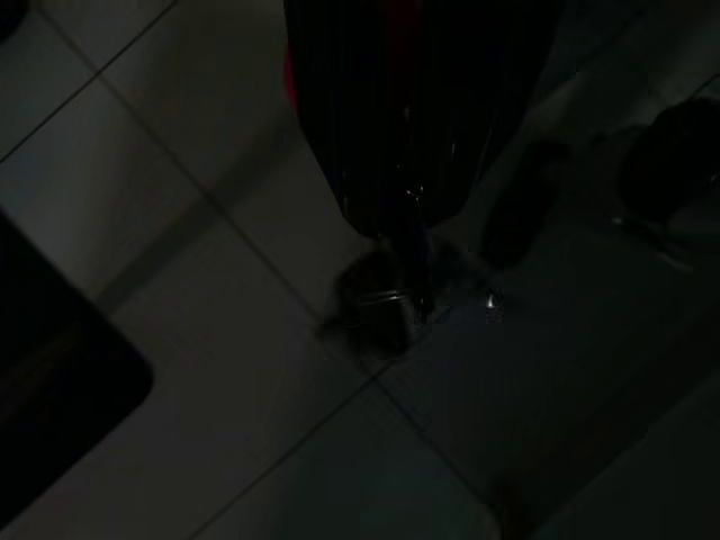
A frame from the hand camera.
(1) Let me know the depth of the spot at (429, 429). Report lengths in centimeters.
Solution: 70.7 cm.
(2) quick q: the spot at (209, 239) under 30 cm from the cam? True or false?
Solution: False.
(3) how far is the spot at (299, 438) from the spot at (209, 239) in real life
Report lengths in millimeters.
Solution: 342 mm.
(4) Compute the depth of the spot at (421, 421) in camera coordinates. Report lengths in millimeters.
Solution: 705 mm.
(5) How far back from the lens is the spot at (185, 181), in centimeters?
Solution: 66.0 cm.
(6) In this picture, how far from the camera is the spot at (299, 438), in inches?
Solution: 28.0 in.
